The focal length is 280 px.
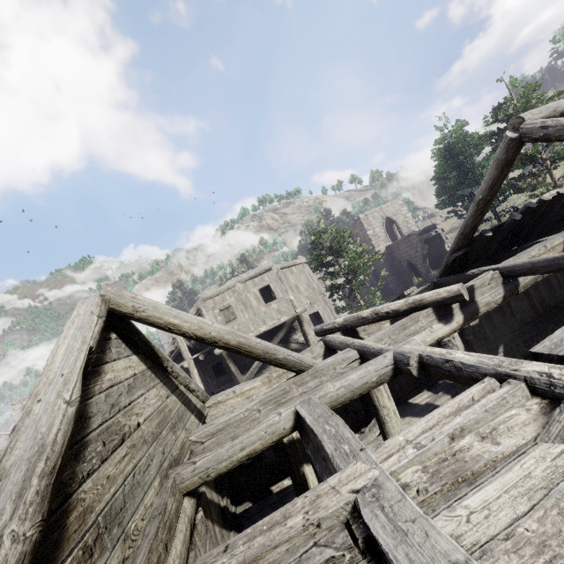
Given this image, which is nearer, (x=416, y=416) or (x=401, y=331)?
(x=401, y=331)

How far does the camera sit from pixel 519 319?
10.5 meters

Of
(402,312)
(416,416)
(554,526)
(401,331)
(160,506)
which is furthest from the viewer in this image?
(416,416)

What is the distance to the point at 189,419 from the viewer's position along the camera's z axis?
642cm

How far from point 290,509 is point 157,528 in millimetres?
1755

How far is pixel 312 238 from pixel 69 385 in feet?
227

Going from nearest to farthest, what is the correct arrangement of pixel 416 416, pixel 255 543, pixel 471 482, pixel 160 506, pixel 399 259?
1. pixel 471 482
2. pixel 255 543
3. pixel 160 506
4. pixel 416 416
5. pixel 399 259

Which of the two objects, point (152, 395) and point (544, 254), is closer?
point (152, 395)

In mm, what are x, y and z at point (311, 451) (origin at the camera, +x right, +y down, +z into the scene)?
(437, 2512, 4176)

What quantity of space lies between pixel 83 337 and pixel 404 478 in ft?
12.5

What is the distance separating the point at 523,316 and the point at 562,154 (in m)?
8.97

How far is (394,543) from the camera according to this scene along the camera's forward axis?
1.88m

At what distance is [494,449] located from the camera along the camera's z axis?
236cm

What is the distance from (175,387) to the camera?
6.53 m

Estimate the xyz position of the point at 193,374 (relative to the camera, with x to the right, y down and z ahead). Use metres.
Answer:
(-5.18, 5.44, 16.50)

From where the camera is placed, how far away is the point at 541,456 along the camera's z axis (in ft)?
7.07

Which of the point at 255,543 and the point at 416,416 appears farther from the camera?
the point at 416,416

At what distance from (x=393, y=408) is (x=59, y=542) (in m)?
6.19

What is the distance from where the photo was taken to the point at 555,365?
2.74m

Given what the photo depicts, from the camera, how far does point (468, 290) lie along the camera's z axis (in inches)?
289

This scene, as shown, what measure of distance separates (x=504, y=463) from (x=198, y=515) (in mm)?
4529

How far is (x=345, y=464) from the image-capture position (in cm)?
290

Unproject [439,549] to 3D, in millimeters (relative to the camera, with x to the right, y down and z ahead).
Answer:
(963, 1638, 1727)
